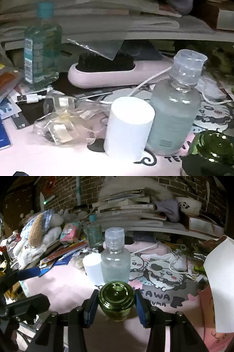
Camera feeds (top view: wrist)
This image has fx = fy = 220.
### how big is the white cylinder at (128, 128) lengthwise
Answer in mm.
61 mm

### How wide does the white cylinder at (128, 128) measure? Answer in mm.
38 mm

